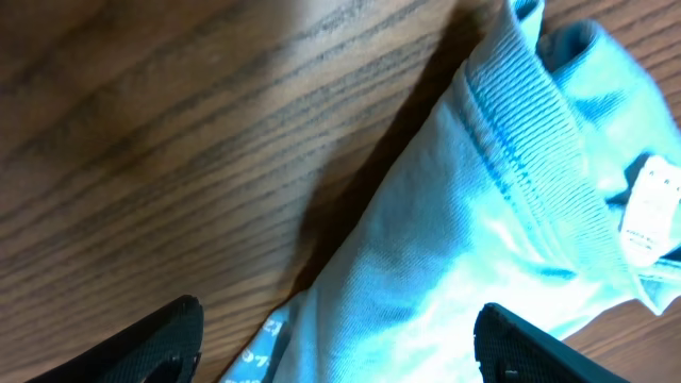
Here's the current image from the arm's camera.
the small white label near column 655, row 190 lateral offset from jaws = Right by 10.7 centimeters.
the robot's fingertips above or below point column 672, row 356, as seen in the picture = Above.
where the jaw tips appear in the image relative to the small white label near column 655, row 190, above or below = Below.
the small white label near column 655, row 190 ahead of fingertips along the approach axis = 3.3 centimeters.
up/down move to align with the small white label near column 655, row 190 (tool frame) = Up by 2.2 centimeters.
